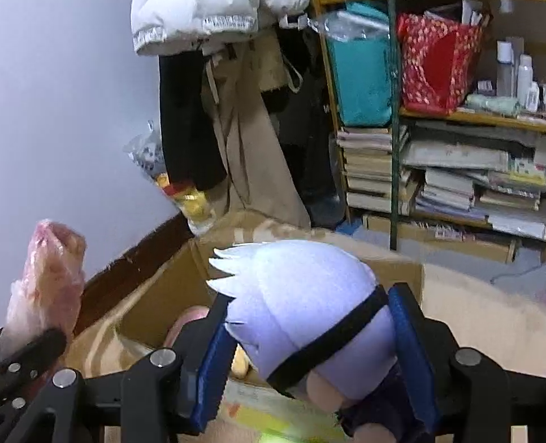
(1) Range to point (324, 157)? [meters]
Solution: 1.143
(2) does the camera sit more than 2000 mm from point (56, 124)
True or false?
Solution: False.
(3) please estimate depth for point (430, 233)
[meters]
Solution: 1.002
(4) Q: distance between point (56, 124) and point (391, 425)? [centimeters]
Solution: 117.9
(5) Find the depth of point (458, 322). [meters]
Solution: 0.335
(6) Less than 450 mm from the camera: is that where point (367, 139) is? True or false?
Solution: False.
